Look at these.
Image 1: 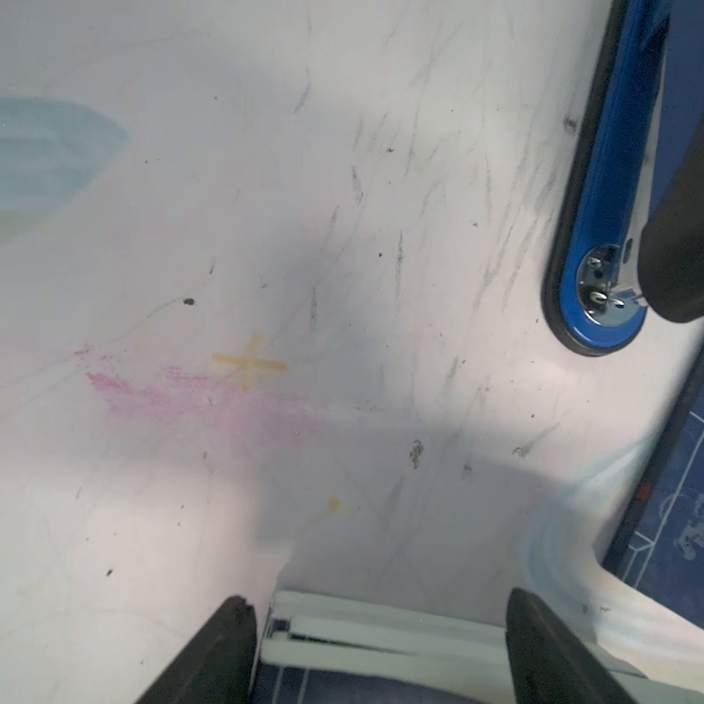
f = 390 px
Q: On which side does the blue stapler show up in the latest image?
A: Right
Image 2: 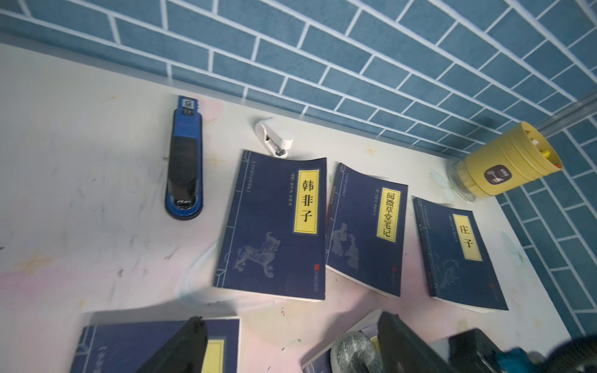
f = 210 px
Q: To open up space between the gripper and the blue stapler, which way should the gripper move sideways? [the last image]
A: Right
